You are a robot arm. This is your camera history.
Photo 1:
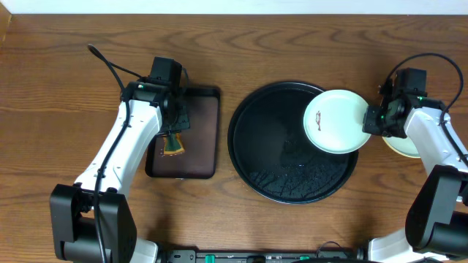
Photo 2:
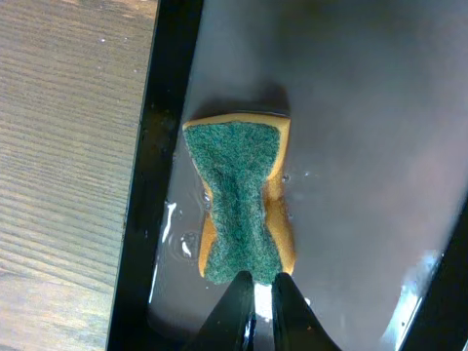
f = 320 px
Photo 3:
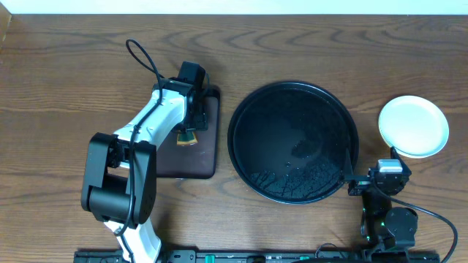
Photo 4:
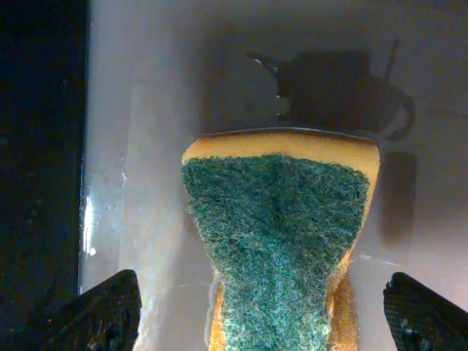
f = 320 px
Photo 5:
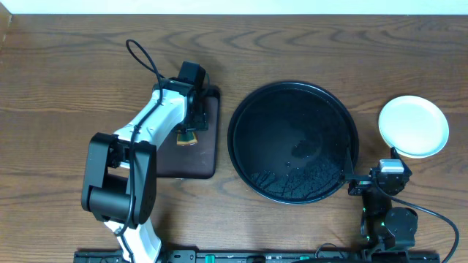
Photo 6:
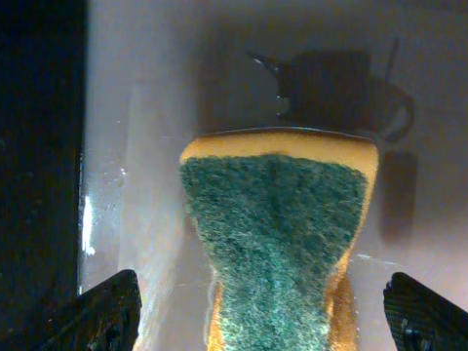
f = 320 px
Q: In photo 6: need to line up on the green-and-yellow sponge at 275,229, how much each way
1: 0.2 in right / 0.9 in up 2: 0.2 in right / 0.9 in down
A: 1
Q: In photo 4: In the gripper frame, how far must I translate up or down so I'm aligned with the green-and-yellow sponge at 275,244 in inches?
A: 0.7 in up
